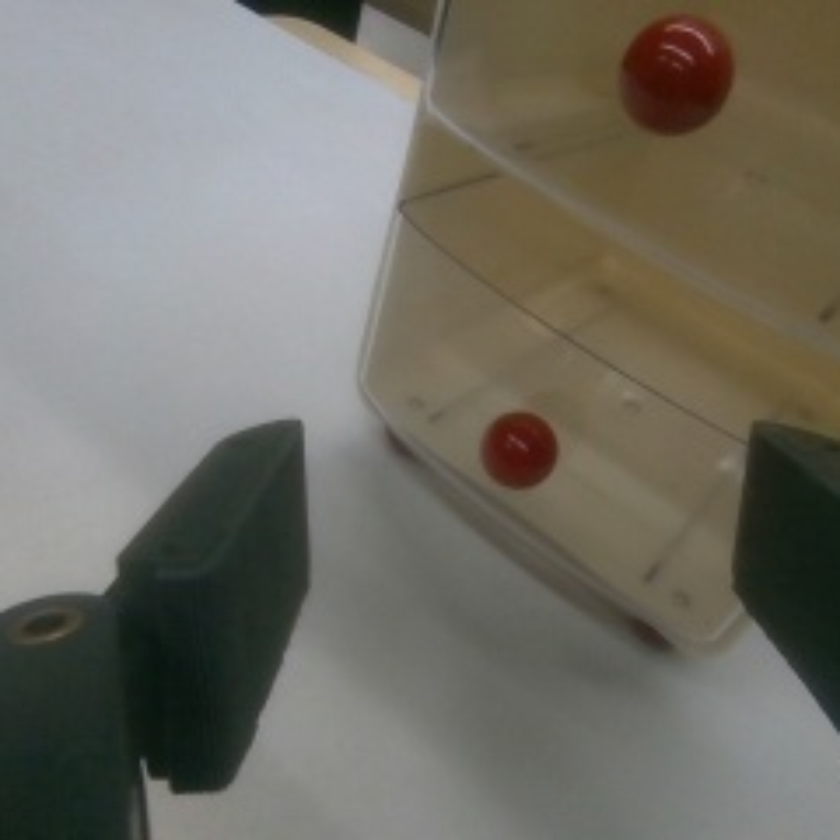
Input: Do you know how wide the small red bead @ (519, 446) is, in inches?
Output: 0.6
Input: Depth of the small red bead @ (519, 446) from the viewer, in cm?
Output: 16.5
